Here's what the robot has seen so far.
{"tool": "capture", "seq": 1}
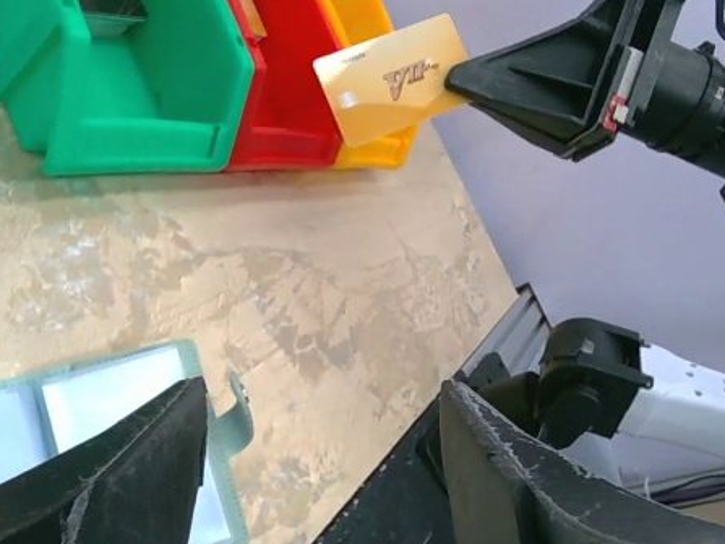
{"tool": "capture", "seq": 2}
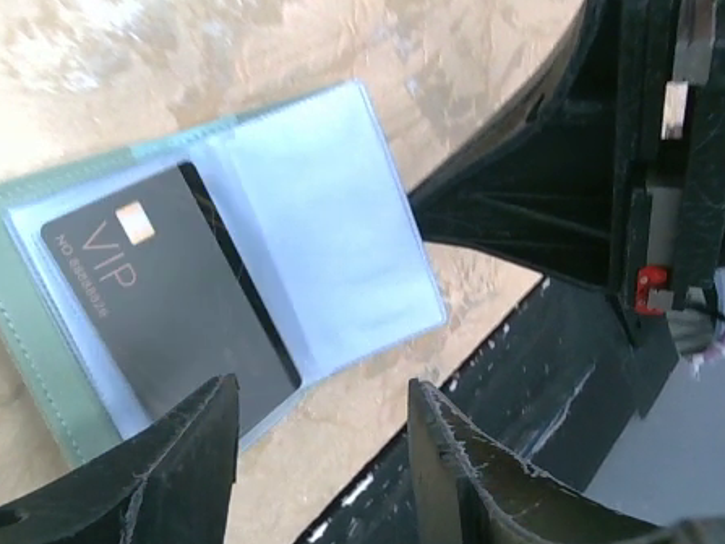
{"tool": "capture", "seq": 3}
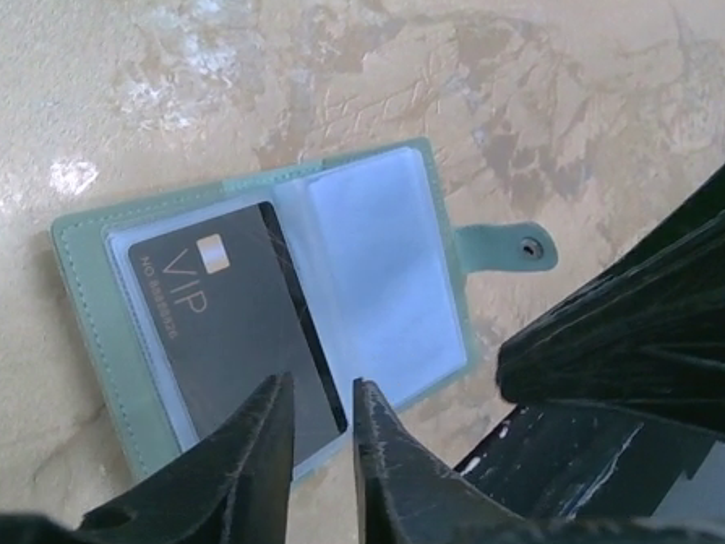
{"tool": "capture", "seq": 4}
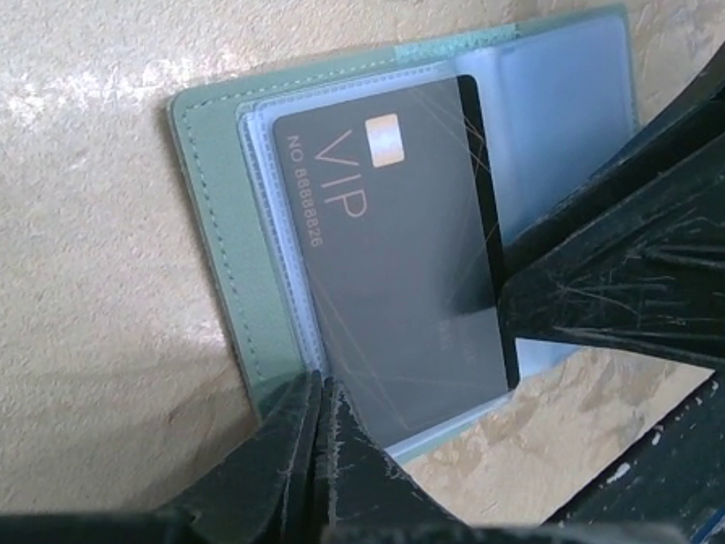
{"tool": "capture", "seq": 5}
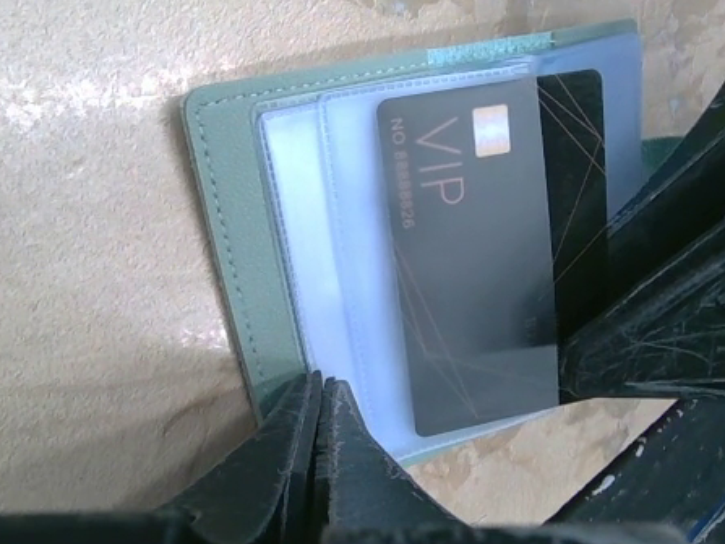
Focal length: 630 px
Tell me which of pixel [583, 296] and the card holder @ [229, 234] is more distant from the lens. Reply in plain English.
Between pixel [583, 296] and the card holder @ [229, 234], the more distant from the lens is pixel [583, 296].
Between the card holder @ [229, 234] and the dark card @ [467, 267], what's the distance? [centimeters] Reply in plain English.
Straight-line distance, the card holder @ [229, 234] to the dark card @ [467, 267]: 5.6 cm.
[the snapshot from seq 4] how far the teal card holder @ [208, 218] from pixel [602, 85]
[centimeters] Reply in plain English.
The distance separating the teal card holder @ [208, 218] and pixel [602, 85] is roughly 13.2 cm.
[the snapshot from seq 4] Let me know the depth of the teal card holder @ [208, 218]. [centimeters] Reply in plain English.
The range from the camera to the teal card holder @ [208, 218] is 13.2 cm.
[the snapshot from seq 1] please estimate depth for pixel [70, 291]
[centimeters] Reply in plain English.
Along the camera's viewing axis, pixel [70, 291] is 30.9 cm out.
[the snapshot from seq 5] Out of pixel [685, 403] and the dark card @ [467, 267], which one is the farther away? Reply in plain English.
Out of pixel [685, 403] and the dark card @ [467, 267], the one further from the camera is pixel [685, 403].
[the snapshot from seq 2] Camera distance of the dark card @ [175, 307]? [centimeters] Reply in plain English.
The estimated depth of the dark card @ [175, 307] from the camera is 19.4 cm.
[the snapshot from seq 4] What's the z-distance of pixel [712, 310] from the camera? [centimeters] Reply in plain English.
The estimated depth of pixel [712, 310] from the camera is 14.1 cm.
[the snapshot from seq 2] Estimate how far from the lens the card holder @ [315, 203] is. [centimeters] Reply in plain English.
Relative to the camera, the card holder @ [315, 203] sits at a depth of 22.1 cm.
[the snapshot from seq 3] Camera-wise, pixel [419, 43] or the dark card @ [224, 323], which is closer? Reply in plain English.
Of the two, pixel [419, 43] and the dark card @ [224, 323], the one nearest the camera is the dark card @ [224, 323].
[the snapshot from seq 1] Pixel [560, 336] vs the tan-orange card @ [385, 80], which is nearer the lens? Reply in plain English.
Depth-wise, of pixel [560, 336] and the tan-orange card @ [385, 80], the nearer is the tan-orange card @ [385, 80].
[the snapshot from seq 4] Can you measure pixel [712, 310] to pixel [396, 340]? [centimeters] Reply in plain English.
The estimated distance from pixel [396, 340] to pixel [712, 310] is 7.2 cm.
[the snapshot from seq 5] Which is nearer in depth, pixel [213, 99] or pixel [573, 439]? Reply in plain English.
Depth-wise, of pixel [213, 99] and pixel [573, 439], the nearer is pixel [213, 99].
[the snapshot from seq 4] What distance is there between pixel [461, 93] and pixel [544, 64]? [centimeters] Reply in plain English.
From pixel [461, 93] to pixel [544, 64] it is 3.7 cm.
